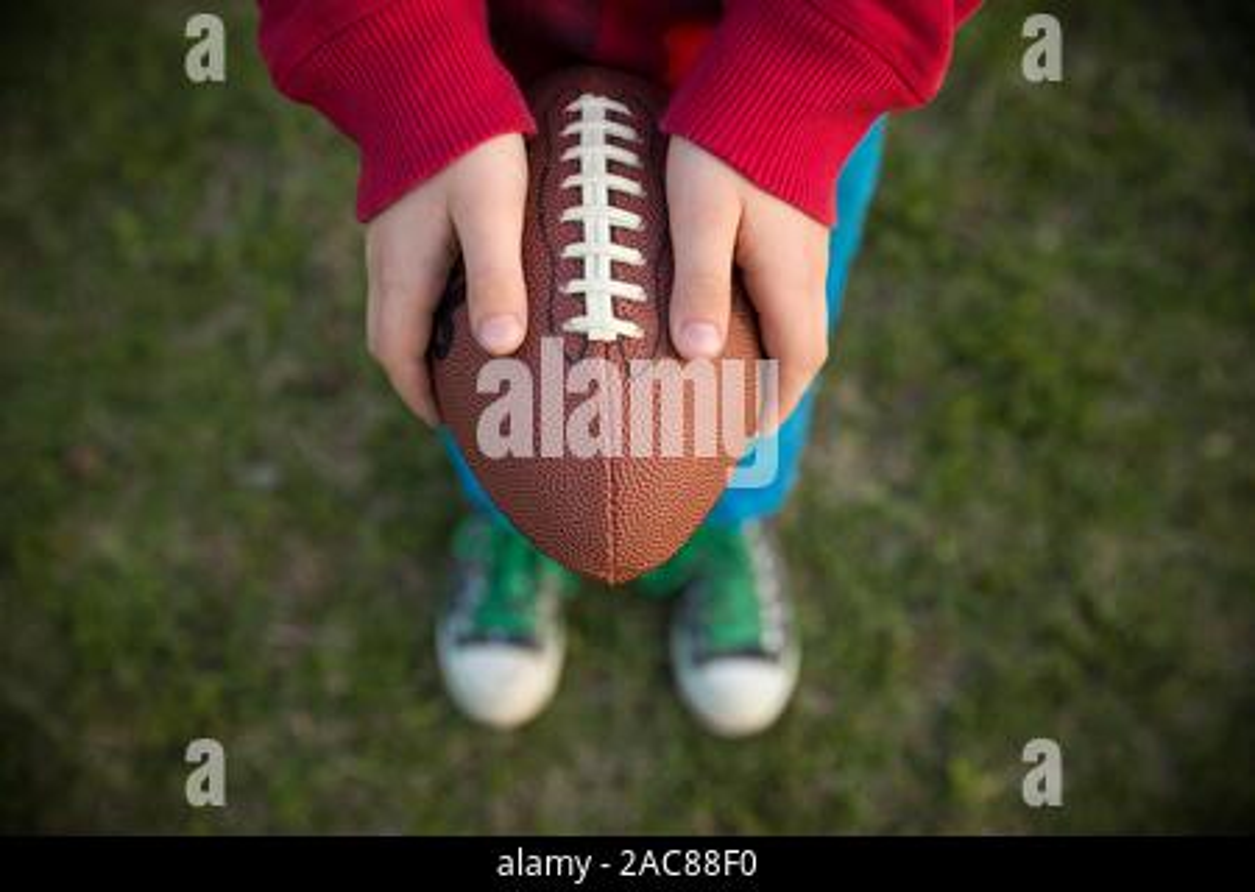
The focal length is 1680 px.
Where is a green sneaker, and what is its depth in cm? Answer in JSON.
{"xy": [500, 625], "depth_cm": 117.1}
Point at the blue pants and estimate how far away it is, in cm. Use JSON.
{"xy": [799, 419], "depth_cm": 99.2}
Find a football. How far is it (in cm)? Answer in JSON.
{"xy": [598, 352], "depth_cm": 76.4}
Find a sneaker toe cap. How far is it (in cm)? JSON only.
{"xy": [500, 681], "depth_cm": 115.5}
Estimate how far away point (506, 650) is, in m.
1.161
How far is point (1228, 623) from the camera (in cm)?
123.5
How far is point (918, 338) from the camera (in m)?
1.309
